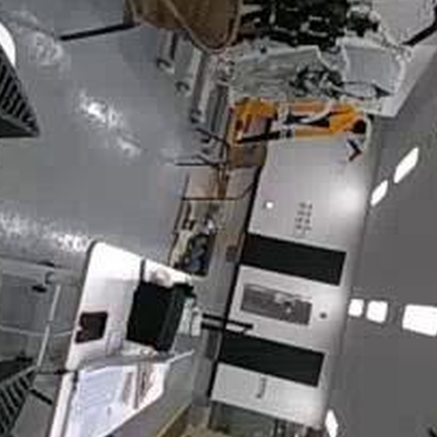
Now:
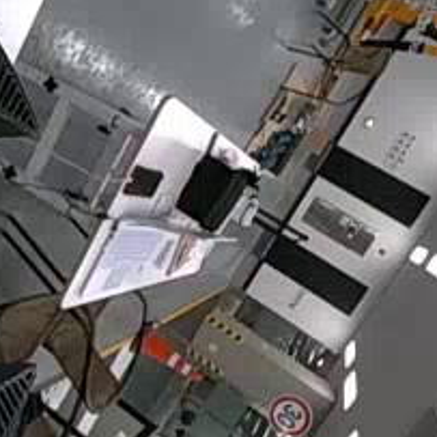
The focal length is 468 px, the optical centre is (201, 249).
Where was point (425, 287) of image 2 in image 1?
[373, 334]
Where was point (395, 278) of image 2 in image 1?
[343, 336]
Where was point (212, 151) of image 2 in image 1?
[144, 277]
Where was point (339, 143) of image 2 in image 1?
[249, 230]
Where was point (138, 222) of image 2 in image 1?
[96, 366]
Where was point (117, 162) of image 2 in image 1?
[53, 313]
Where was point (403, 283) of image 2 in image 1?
[352, 337]
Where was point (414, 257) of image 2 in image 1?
[352, 310]
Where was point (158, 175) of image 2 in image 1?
[103, 315]
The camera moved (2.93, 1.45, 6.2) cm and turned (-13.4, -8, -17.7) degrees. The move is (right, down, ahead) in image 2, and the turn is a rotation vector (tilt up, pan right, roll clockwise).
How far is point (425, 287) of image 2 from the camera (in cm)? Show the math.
Same point in image 1: (373, 334)
Lens distortion: small
Corrected for the turn = (373, 334) rotated by (13.4, 8, 17.7) degrees = (426, 287)
Parallax in x = 426 - 425 = 1 px, too small to triangulate
Depth ≈ 645.5 cm
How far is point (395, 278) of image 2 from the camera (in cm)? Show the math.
Same point in image 1: (343, 336)
Lens distortion: small
Corrected for the turn = (343, 336) rotated by (13.4, 8, 17.7) degrees = (394, 279)
Parallax in x = 394 - 395 = -1 px, too small to triangulate
Depth ≈ 858.8 cm
